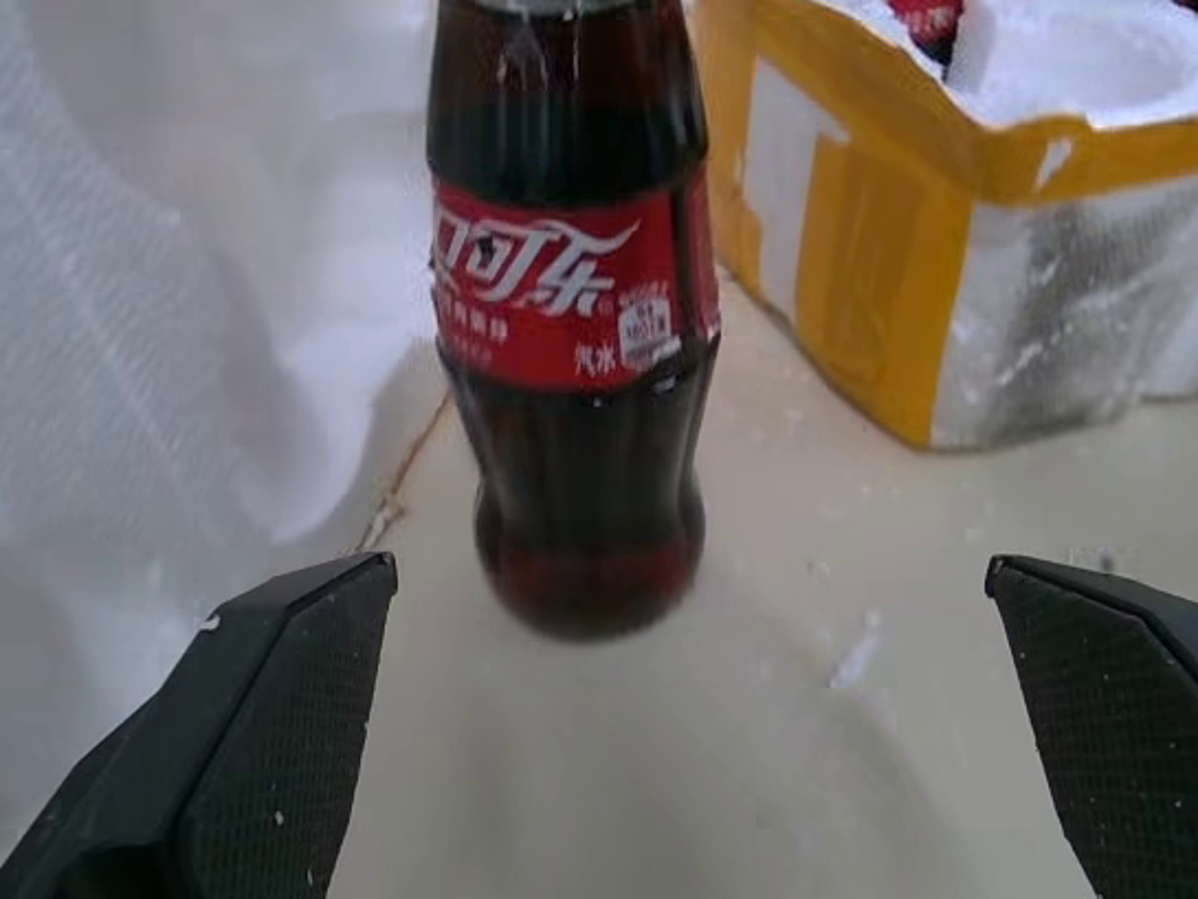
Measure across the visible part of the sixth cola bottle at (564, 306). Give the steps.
Real size ≈ 5.5 cm
Endpoints: (437, 315), (716, 297)
Apparent size = √((716 - 437)² + (315 - 297)²) = 280 px
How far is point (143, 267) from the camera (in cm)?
15.3
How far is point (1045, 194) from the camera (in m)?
0.192
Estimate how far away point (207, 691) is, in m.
0.068
